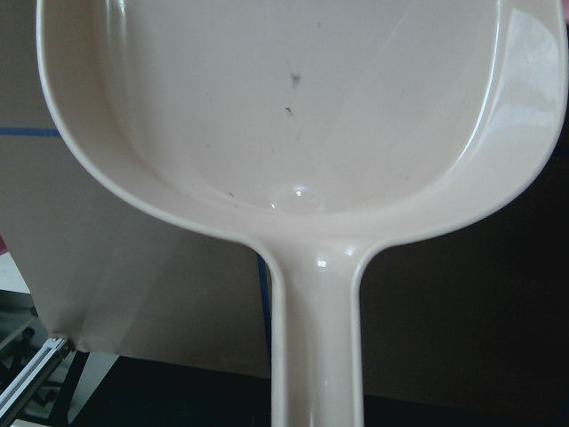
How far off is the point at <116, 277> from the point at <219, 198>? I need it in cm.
approximately 47.0cm

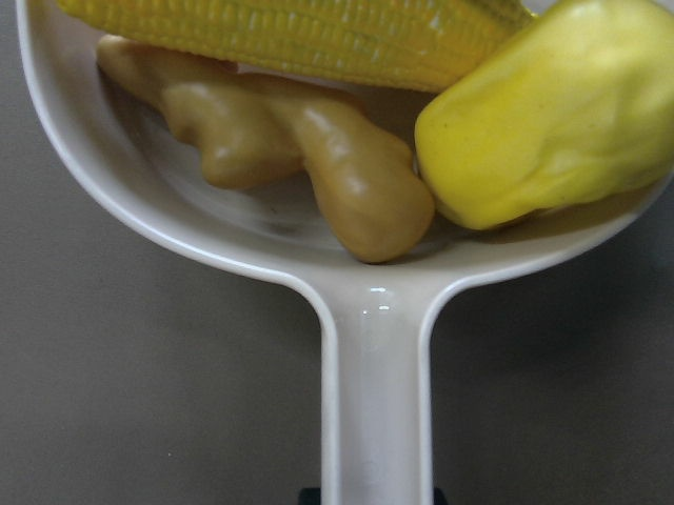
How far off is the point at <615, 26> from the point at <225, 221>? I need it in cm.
approximately 14.0cm

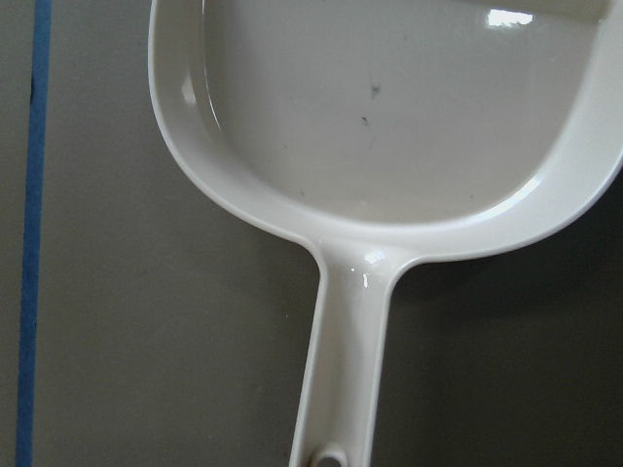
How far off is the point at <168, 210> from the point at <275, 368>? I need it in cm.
approximately 10.6cm

